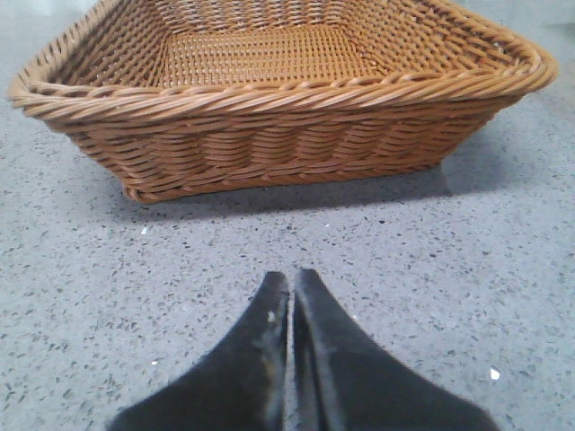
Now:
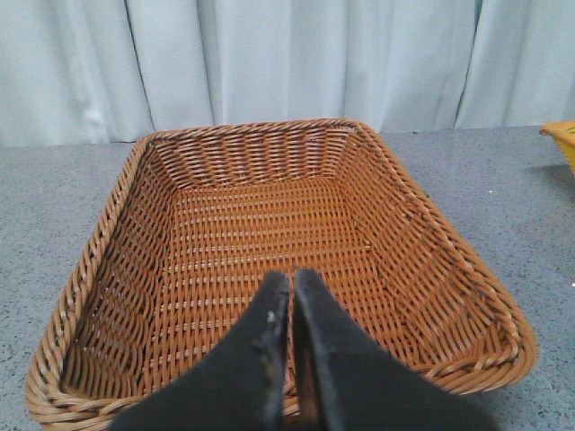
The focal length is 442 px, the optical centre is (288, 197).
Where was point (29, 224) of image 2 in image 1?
[18, 65]
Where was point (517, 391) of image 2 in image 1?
[529, 164]
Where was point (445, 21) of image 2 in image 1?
out of view
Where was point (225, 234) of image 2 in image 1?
[222, 62]
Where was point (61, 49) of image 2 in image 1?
out of view
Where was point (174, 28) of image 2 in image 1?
out of view
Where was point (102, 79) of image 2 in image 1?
out of view
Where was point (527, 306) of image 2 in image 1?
[541, 112]
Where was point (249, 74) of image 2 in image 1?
out of view
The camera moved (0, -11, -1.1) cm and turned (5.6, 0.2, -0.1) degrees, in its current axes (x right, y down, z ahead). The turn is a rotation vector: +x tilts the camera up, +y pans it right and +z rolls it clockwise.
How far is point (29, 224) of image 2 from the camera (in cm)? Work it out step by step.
Match in image 1: (18, 65)
Lens distortion: small
Corrected for the turn = (18, 65) rotated by (-5.6, -0.2, 0.1) degrees = (23, 110)
Disparity in y = 110 - 224 = -114 px
Pixels from centre = 110 - 197 = -87 px
Depth = (focal length * move down - pixels from centre * move ahead) / disparity = (442 * (-11) - (-87) * (-1.1)) / (-114) = (-4862 - 95.7) / (-114) = -4957.7 / (-114) = 43.5 cm
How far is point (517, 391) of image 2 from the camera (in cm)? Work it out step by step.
Match in image 1: (529, 164)
Lens distortion: small
Corrected for the turn = (529, 164) rotated by (-5.6, -0.2, 0.1) degrees = (526, 208)
Disparity in y = 208 - 391 = -183 px
Pixels from centre = 208 - 197 = 11 px
Depth = (focal length * move down - pixels from centre * move ahead) / disparity = (442 * (-11) - 11 * (-1.1)) / (-183) = (-4862 - (-12.1)) / (-183) = -4849.9 / (-183) = 26.5 cm
